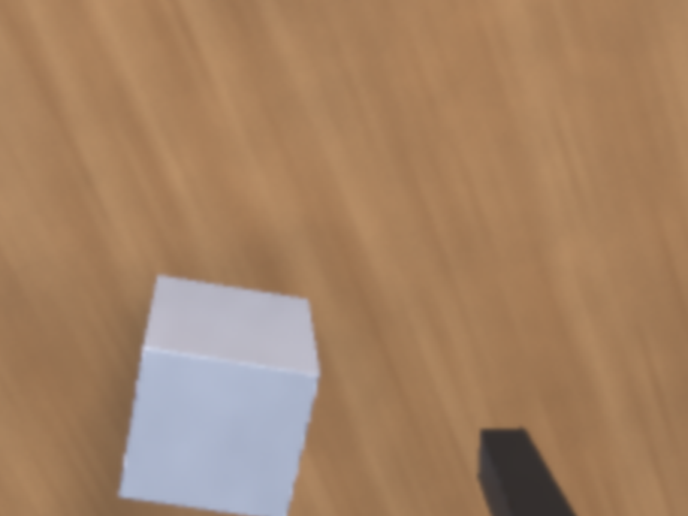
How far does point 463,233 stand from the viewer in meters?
0.22

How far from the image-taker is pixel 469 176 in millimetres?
218

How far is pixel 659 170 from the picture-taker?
0.730 ft

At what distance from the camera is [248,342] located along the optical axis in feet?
0.65

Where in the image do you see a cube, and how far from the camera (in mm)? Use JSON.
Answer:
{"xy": [221, 399], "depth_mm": 194}

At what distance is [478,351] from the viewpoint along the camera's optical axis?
236mm

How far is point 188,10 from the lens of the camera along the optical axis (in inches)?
7.76

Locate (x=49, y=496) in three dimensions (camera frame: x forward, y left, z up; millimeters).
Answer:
(240, 74, -60)

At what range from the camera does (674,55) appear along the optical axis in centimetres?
21.2

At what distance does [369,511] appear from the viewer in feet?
0.82

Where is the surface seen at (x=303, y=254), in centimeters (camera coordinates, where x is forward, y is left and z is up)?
(22.2, 1.0, 0.1)
